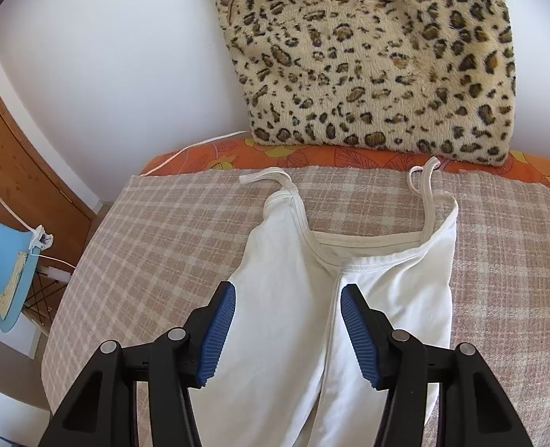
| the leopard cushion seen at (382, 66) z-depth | 20.0 cm |
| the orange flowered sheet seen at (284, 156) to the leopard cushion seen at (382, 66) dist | 17.6 cm |
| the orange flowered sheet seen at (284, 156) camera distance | 32.3 cm |
